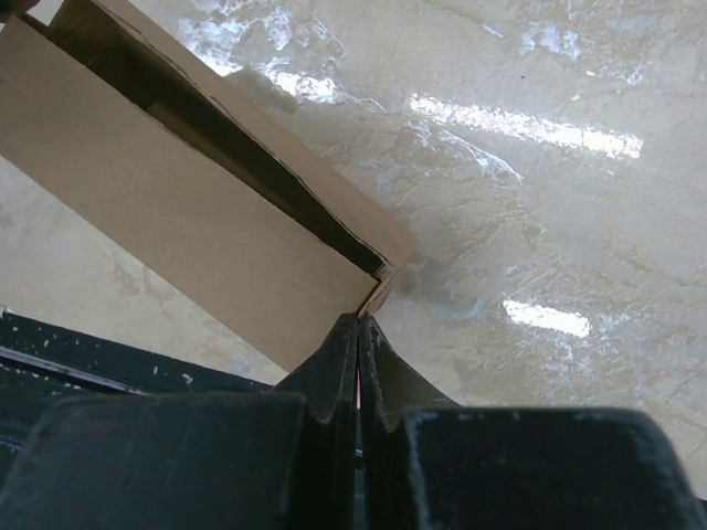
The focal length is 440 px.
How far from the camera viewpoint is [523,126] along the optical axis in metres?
0.226

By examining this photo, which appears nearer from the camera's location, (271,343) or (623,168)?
(271,343)

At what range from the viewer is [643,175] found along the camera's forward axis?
220 mm

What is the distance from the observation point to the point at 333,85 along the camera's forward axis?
24.0 cm

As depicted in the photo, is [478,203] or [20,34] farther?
[478,203]

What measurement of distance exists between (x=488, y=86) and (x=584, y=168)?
0.066 metres

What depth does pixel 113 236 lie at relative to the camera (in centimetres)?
16.2

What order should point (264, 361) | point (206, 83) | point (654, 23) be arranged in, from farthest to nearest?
point (264, 361) → point (654, 23) → point (206, 83)

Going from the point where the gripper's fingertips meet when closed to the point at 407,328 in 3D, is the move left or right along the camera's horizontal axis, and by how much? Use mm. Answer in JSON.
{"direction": "right", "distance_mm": 28}

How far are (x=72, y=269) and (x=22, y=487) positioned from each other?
0.317 meters

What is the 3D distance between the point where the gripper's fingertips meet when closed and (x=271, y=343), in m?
0.036

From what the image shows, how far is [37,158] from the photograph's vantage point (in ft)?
0.532

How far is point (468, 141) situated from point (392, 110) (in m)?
0.045

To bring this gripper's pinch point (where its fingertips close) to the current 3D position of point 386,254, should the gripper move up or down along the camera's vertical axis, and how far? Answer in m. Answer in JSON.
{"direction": "up", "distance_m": 0.024}

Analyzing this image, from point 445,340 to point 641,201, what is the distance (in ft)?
0.417

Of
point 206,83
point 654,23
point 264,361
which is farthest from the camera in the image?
point 264,361

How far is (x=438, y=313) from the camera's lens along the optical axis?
0.254 meters

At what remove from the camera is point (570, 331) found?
0.243m

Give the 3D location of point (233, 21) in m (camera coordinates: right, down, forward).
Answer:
(-0.072, -0.141, 0.242)

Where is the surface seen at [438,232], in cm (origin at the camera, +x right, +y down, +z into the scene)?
(4.3, -2.2, 24.5)

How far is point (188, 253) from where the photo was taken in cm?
16.3

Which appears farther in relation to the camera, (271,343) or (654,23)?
(654,23)

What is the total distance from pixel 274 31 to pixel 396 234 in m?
0.156

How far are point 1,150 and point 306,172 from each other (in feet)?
0.385

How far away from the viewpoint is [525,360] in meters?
0.250

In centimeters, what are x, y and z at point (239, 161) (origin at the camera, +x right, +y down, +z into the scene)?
(-6.5, -5.8, 22.9)

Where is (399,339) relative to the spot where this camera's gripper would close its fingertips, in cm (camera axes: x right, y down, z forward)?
(2.4, 2.3, 11.2)
